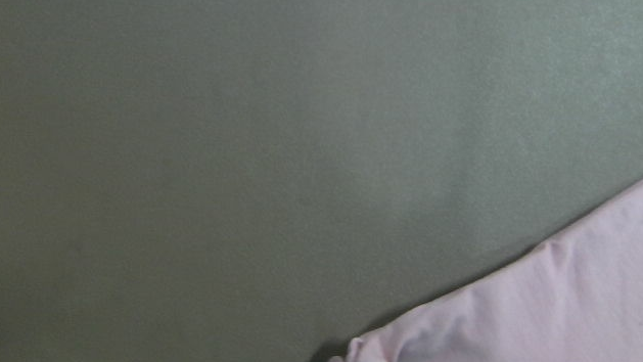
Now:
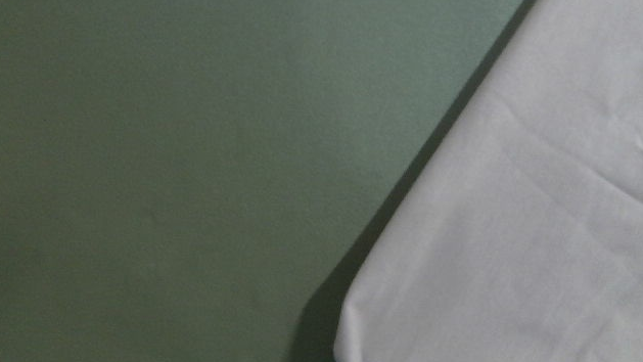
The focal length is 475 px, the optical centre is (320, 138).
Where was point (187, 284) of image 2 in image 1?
[112, 315]
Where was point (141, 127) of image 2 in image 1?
[68, 158]
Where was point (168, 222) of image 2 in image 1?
[93, 252]
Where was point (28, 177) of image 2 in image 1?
out of view
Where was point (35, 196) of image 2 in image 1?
out of view
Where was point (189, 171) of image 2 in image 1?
[115, 200]
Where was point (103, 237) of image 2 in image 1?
[29, 269]
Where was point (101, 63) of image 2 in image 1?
[30, 97]
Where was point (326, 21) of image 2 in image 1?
[251, 50]
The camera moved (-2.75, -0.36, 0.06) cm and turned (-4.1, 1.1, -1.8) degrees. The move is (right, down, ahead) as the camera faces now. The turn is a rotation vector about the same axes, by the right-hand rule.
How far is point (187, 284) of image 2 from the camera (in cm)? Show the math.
Match in image 1: (112, 315)
Lens distortion: small
With the camera's turn undone = (112, 315) rotated by (4.1, -1.1, 1.8) degrees = (101, 272)
Disparity in x = 101 − 187 = -86 px
Pixels from centre = 101 − 320 = -219 px
Depth = (focal length × move right − pixels from centre × move ahead) / disparity = (475 × (-2.75) − (-219) × 0.06) / (-86) = (-1306.25 − (-13.14)) / (-86) = -1293.11 / (-86) = 15.0 cm
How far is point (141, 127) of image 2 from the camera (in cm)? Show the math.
Match in image 1: (68, 158)
Lens distortion: small
With the camera's turn undone = (68, 158) rotated by (4.1, -1.1, 1.8) degrees = (56, 116)
Disparity in x = 56 − 141 = -85 px
Pixels from centre = 56 − 320 = -264 px
Depth = (focal length × move right − pixels from centre × move ahead) / disparity = (475 × (-2.75) − (-264) × 0.06) / (-85) = (-1306.25 − (-15.84)) / (-85) = -1290.41 / (-85) = 15.2 cm
